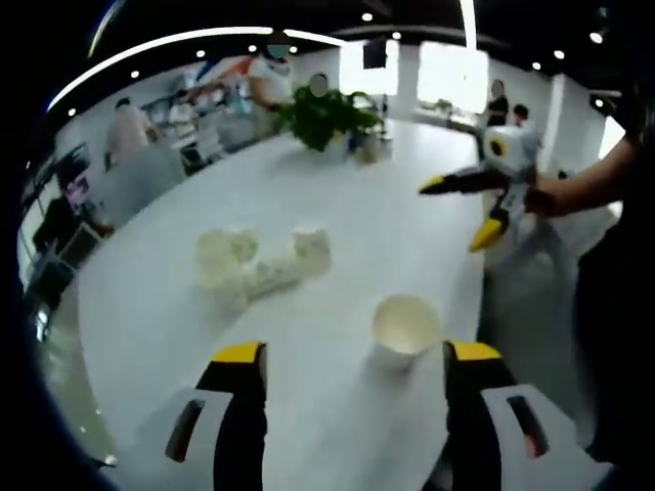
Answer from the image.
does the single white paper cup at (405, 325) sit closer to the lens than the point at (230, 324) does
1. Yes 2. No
1.
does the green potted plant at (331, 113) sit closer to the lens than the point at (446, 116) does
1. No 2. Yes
2.
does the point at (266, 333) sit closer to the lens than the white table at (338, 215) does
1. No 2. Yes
2.
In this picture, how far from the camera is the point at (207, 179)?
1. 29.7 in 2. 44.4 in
1.
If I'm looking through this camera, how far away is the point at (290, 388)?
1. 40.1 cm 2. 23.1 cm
2.
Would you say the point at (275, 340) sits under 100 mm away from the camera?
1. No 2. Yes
1.
